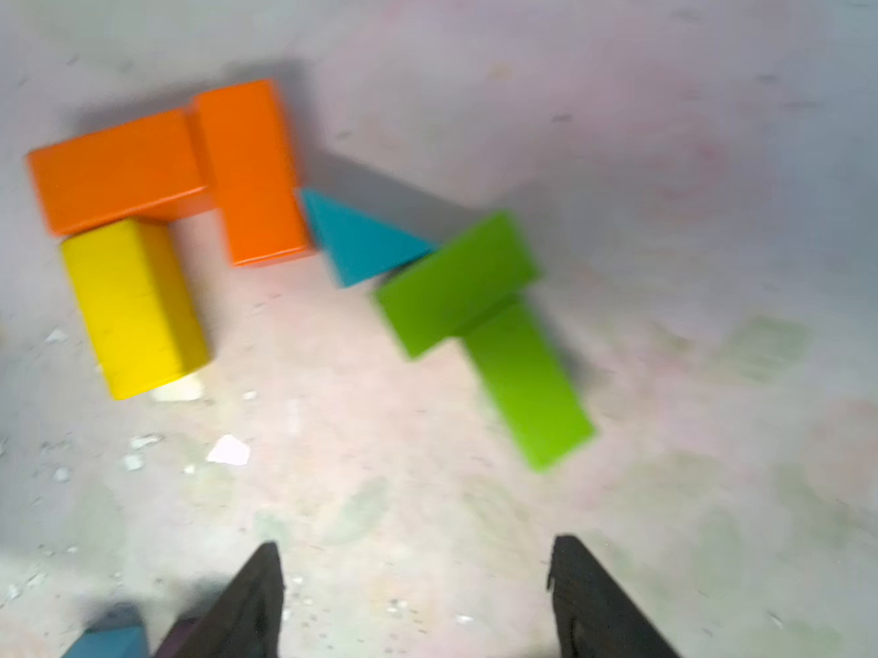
Input: How far are the gripper fingertips from the yellow brick, in cm?
Output: around 13 centimetres
Input: What's the spacing between the jaw tips and the teal triangle, in cm?
Output: around 10 centimetres
